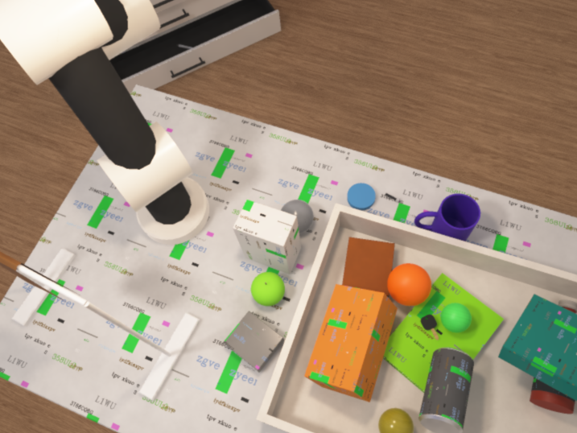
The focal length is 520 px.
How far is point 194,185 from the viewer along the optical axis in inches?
41.59

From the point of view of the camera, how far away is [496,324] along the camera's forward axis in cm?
91.7

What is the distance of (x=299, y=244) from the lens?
3.263 ft

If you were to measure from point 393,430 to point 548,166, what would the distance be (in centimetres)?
141.4

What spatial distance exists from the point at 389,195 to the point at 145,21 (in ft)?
1.803

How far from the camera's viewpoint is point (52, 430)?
1.638 m

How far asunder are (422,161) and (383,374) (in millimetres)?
1177

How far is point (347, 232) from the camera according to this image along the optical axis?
3.362 ft

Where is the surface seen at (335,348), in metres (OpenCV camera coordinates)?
(0.077, 0.217, 0.857)

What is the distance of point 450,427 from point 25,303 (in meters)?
0.793

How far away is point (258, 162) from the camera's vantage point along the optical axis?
1.108 meters

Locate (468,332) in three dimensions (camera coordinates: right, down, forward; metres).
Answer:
(0.315, 0.203, 0.914)

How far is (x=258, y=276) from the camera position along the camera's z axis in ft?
3.125

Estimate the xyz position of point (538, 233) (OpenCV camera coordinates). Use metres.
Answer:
(0.477, 0.033, 0.999)

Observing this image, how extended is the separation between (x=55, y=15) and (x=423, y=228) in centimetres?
69.7

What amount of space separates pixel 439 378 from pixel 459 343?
0.370 ft

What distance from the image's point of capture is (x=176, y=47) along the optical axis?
2.232 meters

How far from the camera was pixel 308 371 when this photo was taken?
2.820ft
